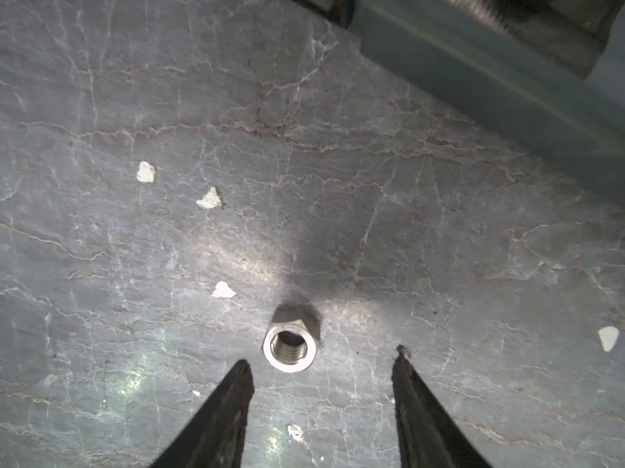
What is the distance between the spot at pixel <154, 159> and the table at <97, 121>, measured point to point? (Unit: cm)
2.7 cm.
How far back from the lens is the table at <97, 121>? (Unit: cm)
11.4 cm.
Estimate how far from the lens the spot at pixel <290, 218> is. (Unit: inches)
4.6 in.
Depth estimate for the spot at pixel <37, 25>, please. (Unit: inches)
4.2 in.
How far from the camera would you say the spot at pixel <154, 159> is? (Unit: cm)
11.6 cm.
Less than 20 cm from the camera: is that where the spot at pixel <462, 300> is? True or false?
True.
